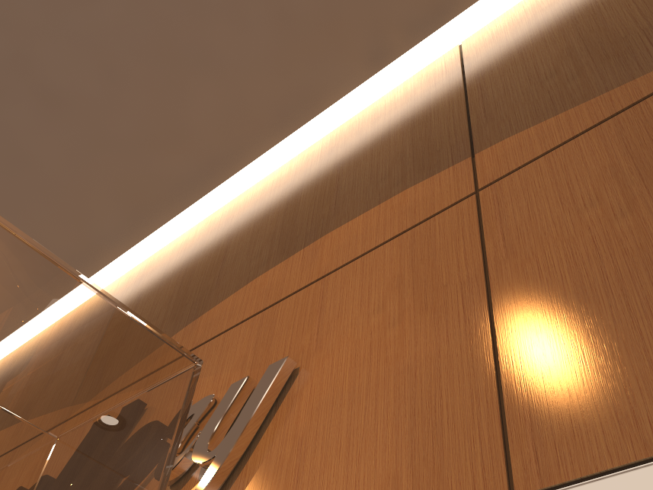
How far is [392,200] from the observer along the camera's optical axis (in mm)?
1759

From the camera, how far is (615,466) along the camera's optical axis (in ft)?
2.94

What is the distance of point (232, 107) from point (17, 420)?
162 cm

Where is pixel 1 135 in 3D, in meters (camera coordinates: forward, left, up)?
(2.43, 1.15, 0.39)

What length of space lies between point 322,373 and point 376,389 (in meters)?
0.19

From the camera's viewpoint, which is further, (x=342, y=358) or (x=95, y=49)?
(x=95, y=49)

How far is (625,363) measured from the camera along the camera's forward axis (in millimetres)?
985

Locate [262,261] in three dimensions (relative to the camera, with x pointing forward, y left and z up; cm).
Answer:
(205, 19, -5)

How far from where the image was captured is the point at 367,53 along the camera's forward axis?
82.5 inches

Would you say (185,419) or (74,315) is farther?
(185,419)

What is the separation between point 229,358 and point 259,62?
0.94 metres

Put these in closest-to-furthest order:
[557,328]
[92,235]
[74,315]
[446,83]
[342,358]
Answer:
1. [74,315]
2. [557,328]
3. [342,358]
4. [446,83]
5. [92,235]

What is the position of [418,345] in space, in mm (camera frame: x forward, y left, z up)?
(1324, -182, -198)

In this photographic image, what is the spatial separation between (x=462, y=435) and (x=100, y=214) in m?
1.93

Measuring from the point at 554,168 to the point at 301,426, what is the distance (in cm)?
75

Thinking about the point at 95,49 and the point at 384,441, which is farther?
the point at 95,49

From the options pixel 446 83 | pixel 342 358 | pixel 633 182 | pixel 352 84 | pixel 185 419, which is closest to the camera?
pixel 185 419

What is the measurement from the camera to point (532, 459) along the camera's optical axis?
0.99 meters

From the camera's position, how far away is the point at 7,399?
78cm

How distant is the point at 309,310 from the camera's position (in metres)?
1.69

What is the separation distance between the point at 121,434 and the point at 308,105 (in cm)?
154

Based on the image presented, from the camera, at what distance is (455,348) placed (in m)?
1.25

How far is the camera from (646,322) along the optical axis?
1006 millimetres
